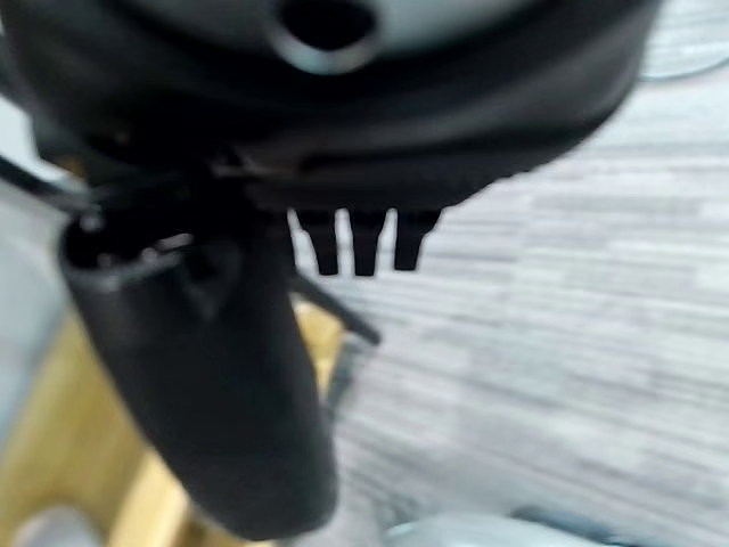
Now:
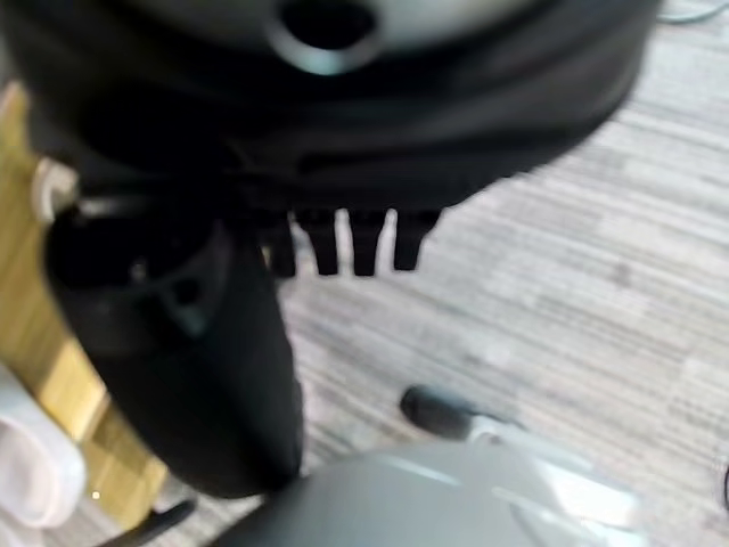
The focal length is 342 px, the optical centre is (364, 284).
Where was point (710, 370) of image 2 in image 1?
out of view
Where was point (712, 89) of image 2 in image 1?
out of view
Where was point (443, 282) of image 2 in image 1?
[525, 370]
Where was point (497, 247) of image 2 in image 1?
[579, 322]
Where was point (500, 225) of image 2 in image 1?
[575, 296]
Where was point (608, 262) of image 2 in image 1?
out of view
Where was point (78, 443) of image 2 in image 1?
out of view
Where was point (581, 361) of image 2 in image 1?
out of view
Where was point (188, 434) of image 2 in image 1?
on the gripper
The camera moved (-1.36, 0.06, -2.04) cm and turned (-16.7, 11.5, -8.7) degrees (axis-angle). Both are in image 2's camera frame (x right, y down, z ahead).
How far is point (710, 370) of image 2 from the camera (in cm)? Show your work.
Match in image 1: out of view, so can't triangulate
Depth by eye: about 43.5 cm
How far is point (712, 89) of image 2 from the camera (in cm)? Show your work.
Match in image 1: out of view, so can't triangulate
Depth by eye: about 50.3 cm
